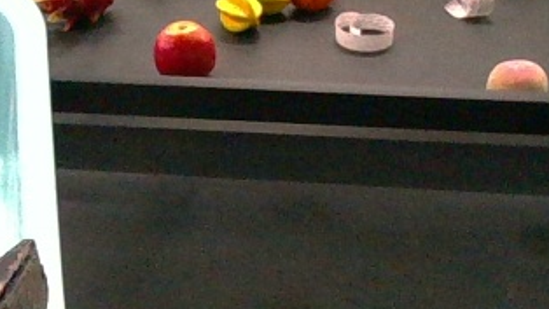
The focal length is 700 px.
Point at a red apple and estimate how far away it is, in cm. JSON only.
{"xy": [184, 49], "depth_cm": 104.3}
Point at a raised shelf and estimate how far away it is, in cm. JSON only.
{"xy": [397, 67], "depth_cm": 109.0}
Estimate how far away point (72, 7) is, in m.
1.214
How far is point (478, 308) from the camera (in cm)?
67.5
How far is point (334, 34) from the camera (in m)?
1.183
